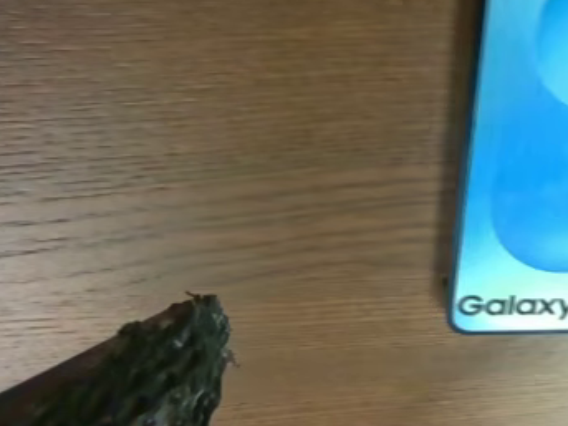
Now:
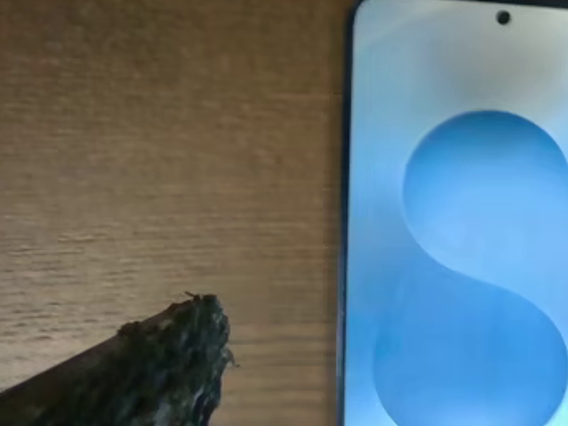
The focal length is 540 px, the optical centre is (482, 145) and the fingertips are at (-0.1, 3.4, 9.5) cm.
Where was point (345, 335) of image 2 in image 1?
[468, 173]
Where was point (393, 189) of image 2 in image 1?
[527, 30]
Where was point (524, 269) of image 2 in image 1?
out of view
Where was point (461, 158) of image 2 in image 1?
out of view
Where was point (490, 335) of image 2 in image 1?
out of view
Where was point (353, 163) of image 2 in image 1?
[491, 4]
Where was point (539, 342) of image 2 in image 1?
out of view
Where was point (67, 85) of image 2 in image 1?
out of view
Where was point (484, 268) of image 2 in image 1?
out of view
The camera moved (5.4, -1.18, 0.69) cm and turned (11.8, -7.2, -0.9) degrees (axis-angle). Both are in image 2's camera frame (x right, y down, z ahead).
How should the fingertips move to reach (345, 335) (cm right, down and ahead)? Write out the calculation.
Same point in image 1: (468, 173)
Lens distortion: small
Corrected for the turn = (468, 173) rotated by (-11.8, 7.2, 0.9) degrees = (536, 288)
Disparity in x = 536 - 345 = 191 px
Pixels from centre = 536 - 482 = 54 px
Depth = (focal length * move right - pixels from centre * move ahead) / disparity = (540 * 5.4 - 54 * 0.69) / 191 = (2916 - 37.26) / 191 = 2878.74 / 191 = 15.1 cm
Right of the camera = (x - centre x) * depth / focal length = (345 - 482) * 15.1 / 540 = -3.8 cm
Down from the camera = (y - centre y) * depth / focal length = (335 - 145) * 15.1 / 540 = 5.3 cm
From the fingertips = (right, down, depth) - fingertips = (-3.8, 5.3, 15.1) - (-0.1, 3.4, 9.5) = (-3.7, 1.9, 5.6) cm
Would closing now pinch that exact spot? no
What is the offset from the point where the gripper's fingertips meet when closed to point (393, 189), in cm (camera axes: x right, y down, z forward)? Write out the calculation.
Same point in image 1: (527, 30)
Lens distortion: small
Corrected for the turn = (527, 30) rotated by (-11.8, 7.2, 0.9) degrees = (596, 143)
Disparity in x = 596 - 393 = 203 px
Pixels from centre = 596 - 482 = 114 px
Depth = (focal length * move right - pixels from centre * move ahead) / disparity = (540 * 5.4 - 114 * 0.69) / 203 = (2916 - 78.66) / 203 = 2837.34 / 203 = 14.0 cm
Right of the camera = (x - centre x) * depth / focal length = (393 - 482) * 14.0 / 540 = -2.3 cm
Down from the camera = (y - centre y) * depth / focal length = (189 - 145) * 14.0 / 540 = 1.1 cm
From the fingertips = (right, down, depth) - fingertips = (-2.3, 1.1, 14.0) - (-0.1, 3.4, 9.5) = (-2.2, -2.3, 4.5) cm
Would closing now pinch that exact spot? no
